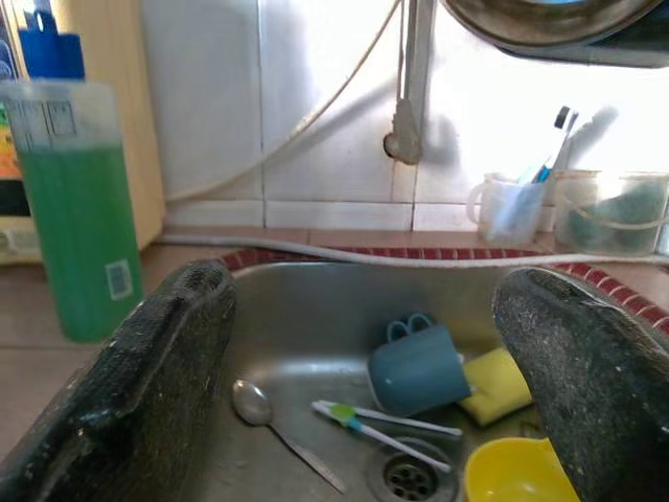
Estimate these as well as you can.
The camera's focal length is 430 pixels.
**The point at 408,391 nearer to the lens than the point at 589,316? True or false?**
false

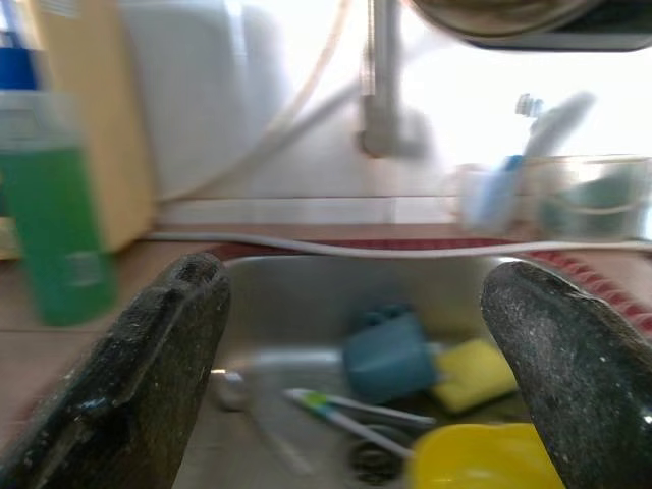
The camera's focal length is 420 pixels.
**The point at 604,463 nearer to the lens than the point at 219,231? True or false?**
true

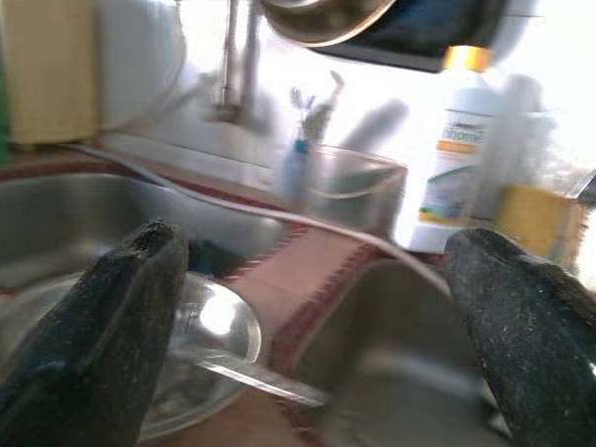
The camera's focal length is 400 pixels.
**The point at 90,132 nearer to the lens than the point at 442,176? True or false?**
false

